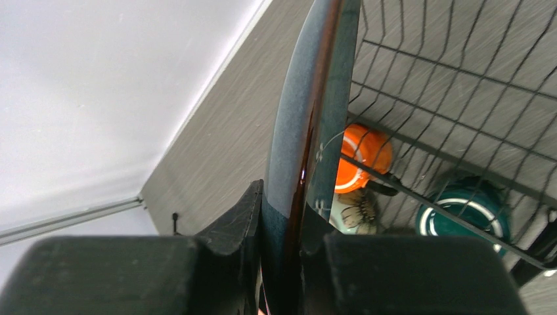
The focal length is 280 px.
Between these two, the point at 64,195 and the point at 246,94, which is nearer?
the point at 246,94

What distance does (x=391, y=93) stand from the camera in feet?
1.329

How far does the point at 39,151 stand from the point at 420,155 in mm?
689

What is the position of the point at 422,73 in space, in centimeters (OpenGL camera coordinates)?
(19.0, 11.4, -37.7)

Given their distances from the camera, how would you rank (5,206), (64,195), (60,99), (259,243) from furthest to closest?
(64,195) → (5,206) → (60,99) → (259,243)

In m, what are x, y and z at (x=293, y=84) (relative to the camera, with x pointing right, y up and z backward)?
(0.004, 0.024, -0.093)

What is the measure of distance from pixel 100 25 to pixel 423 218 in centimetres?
50.2

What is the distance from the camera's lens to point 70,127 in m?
0.548

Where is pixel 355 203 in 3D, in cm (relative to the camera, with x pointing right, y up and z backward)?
(10.9, -6.6, -41.1)

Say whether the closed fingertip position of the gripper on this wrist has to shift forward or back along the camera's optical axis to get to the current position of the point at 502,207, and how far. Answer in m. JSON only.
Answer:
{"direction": "forward", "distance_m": 0.121}

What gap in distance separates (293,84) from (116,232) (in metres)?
0.996

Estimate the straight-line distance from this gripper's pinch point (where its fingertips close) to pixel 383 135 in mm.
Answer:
285

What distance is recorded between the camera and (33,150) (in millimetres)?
546

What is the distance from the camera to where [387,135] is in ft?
1.298

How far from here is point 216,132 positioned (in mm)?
651

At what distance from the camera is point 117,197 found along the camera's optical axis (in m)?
0.898

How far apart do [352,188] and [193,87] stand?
45.1 centimetres

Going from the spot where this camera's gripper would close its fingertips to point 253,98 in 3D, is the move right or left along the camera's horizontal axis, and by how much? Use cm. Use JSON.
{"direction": "left", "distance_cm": 4.9}

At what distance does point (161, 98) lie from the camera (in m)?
0.611

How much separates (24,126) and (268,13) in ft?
1.548

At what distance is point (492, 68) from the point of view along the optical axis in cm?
33.3

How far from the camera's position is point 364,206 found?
1.366 ft

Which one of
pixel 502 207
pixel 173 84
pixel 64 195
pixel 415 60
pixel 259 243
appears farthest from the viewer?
pixel 64 195

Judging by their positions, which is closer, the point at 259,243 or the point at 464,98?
the point at 259,243

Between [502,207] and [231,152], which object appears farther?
[231,152]

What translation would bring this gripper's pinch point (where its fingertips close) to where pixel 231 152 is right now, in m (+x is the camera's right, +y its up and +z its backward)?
(-0.105, 0.030, -0.481)

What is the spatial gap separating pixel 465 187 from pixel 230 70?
473mm
